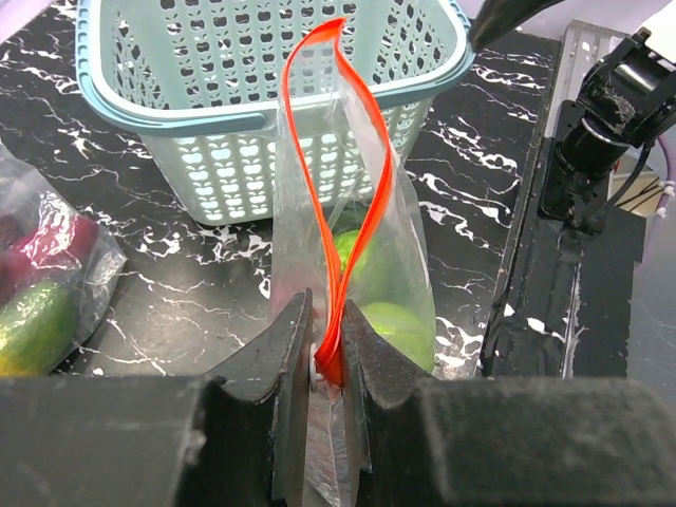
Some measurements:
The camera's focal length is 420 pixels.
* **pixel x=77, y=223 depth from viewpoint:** 36 centimetres
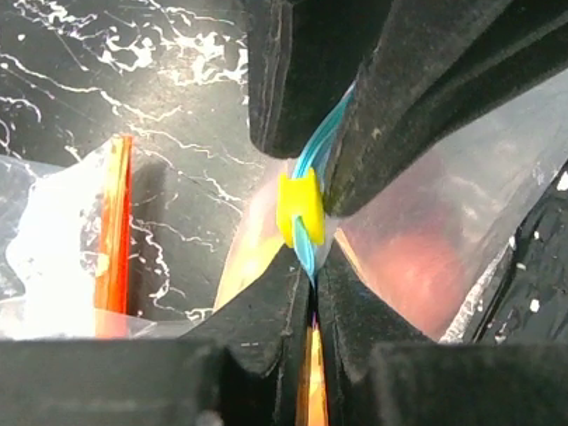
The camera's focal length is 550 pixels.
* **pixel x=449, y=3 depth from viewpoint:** 7 centimetres
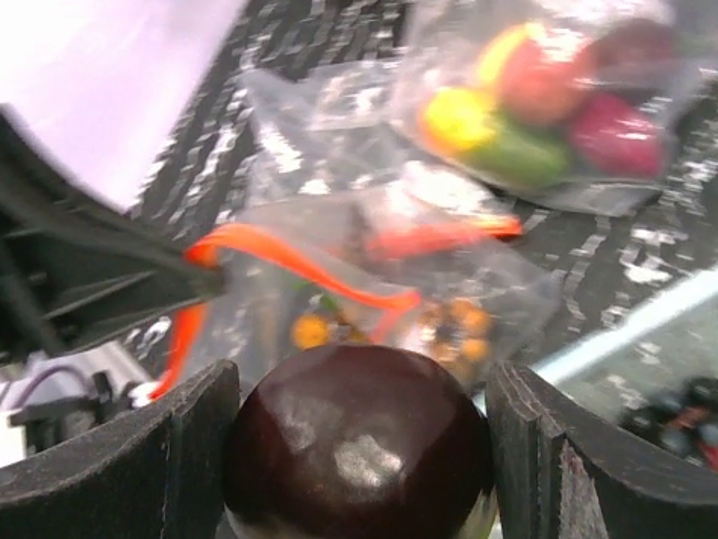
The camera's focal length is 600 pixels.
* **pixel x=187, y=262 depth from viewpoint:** 28 centimetres
